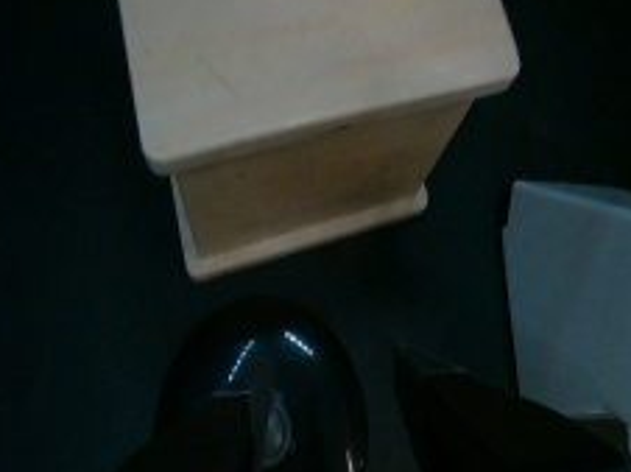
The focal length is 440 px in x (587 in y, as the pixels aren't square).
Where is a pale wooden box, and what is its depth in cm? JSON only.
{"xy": [316, 82], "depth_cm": 16.0}
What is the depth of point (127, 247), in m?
0.251
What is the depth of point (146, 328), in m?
0.244
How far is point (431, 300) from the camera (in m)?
0.270
